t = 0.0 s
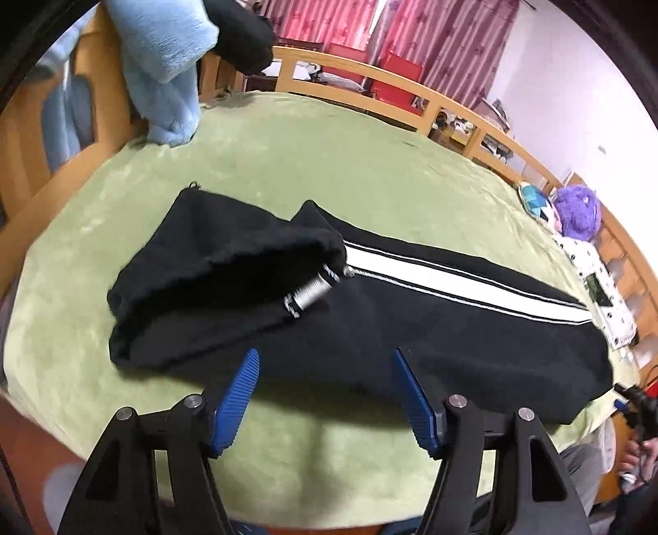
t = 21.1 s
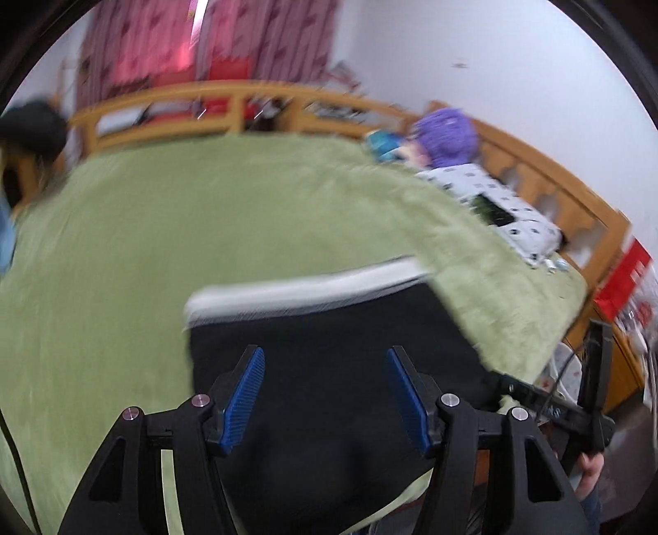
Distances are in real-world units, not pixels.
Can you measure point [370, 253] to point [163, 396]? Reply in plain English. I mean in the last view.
It's about 42.0 cm.
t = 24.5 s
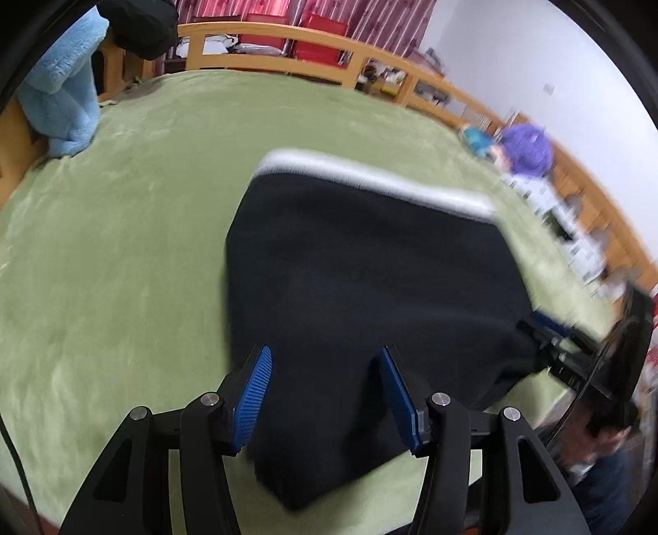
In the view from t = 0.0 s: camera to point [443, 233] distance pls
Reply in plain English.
Its depth is about 45.7 cm.
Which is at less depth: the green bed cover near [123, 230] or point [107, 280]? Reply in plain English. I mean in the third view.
Point [107, 280] is closer.
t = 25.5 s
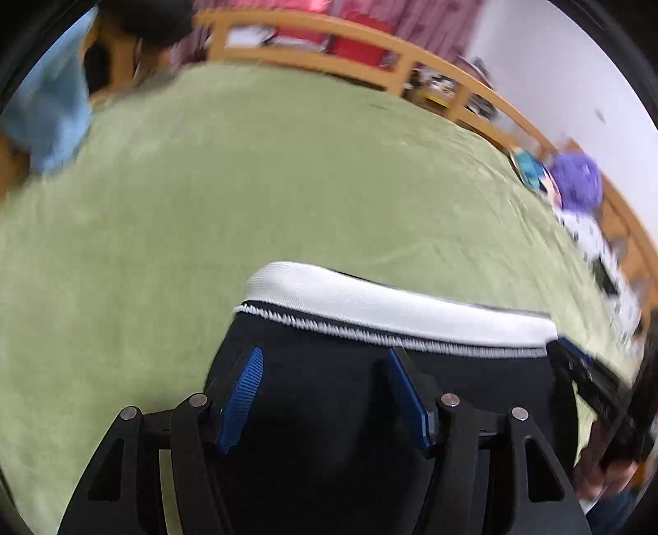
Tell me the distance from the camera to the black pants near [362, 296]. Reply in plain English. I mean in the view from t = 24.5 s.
Depth: 18.2 cm.
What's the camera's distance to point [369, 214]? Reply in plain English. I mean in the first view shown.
41.9 cm.
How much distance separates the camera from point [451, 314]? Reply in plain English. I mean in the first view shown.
Approximately 28.2 cm.
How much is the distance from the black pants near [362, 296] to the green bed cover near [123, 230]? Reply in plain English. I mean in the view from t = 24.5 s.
25.6 cm
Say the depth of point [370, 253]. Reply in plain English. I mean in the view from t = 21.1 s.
48.6 cm.
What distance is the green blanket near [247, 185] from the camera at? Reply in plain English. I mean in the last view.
The camera is 25.1 cm from the green blanket near [247, 185].
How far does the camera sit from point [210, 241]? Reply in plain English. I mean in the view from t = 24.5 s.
I'd say 22.9 cm.
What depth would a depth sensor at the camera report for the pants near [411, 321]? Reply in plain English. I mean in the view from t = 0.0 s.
It's roughly 25.8 cm from the lens.
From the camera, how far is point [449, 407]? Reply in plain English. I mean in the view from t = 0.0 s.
Maybe 6.8 cm.
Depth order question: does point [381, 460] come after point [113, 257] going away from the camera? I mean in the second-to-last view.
Nope
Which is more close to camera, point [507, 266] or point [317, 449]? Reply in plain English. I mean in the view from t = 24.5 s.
Going with point [317, 449].
